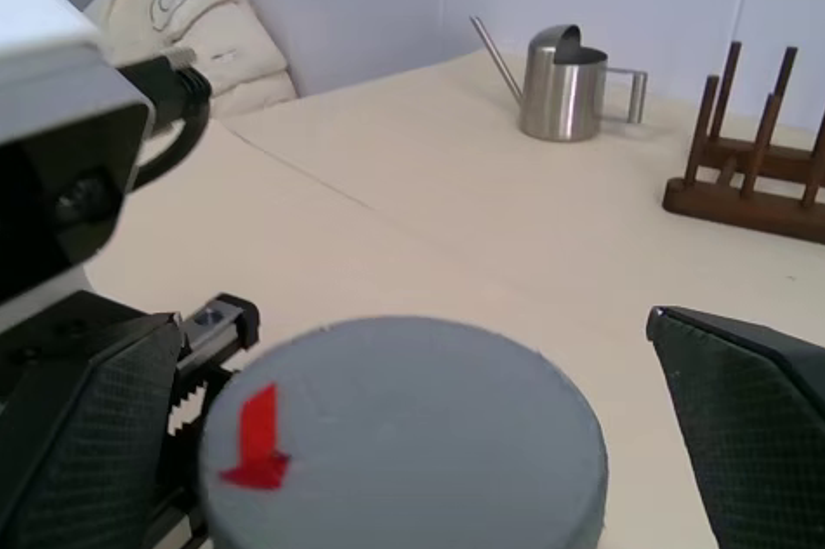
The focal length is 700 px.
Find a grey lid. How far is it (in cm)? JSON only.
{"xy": [438, 499], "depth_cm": 6.8}
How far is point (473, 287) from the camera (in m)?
0.424
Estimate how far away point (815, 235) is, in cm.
45.1
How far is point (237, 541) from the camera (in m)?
0.064
